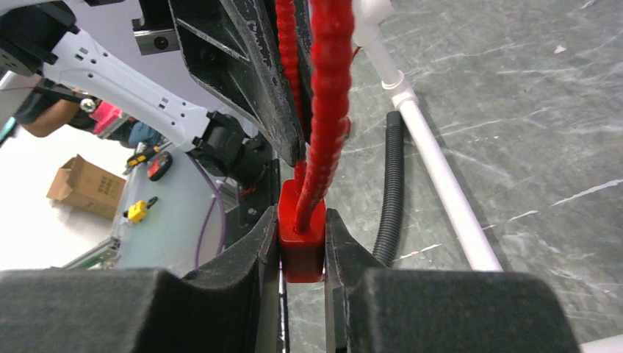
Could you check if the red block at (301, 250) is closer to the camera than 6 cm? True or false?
false
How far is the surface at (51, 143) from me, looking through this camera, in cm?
The depth is 253.7 cm.
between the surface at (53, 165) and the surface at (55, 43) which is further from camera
The surface at (53, 165) is deeper.
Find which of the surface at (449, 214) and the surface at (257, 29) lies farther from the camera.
The surface at (449, 214) is deeper.
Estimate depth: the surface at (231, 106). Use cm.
Maybe 13.1 cm.
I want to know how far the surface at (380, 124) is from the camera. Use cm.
Roughly 49.4 cm from the viewpoint.
